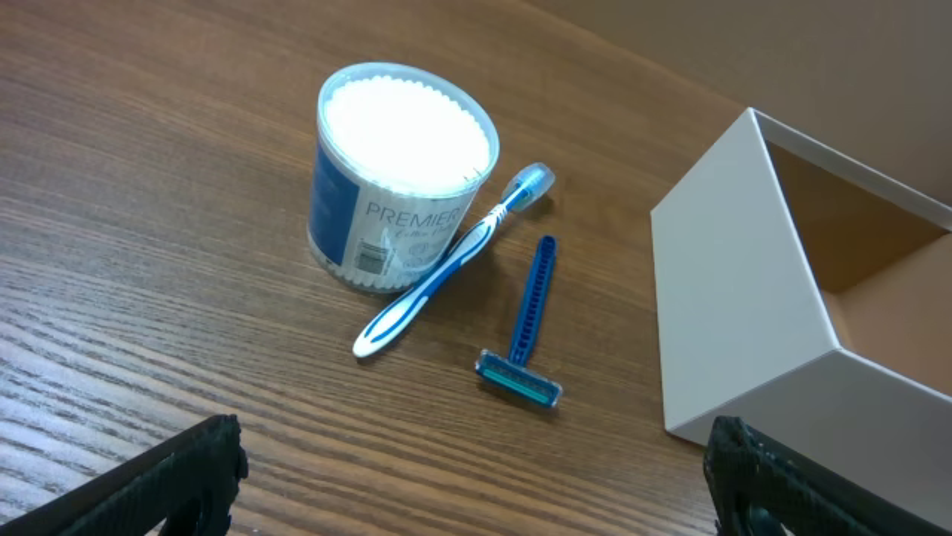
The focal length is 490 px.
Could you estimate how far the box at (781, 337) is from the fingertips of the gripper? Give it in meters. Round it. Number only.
0.18

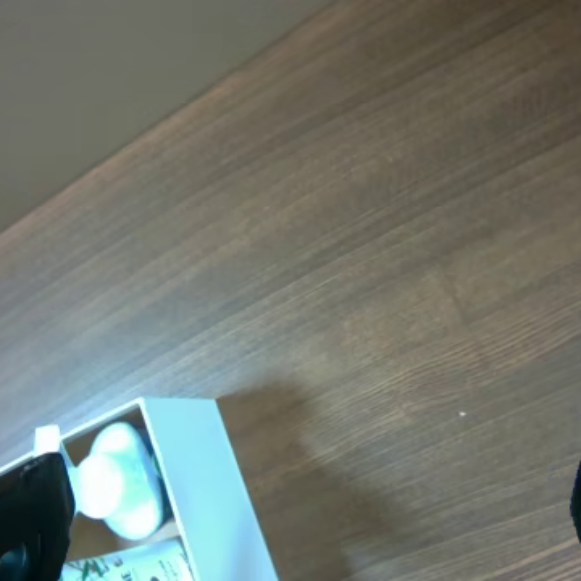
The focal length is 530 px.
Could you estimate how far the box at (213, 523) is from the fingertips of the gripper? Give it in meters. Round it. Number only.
0.32

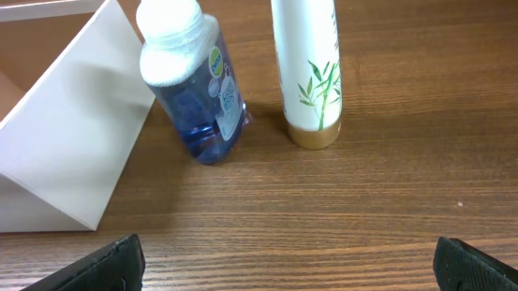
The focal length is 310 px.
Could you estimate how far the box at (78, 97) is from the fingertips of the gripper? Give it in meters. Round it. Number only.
0.22

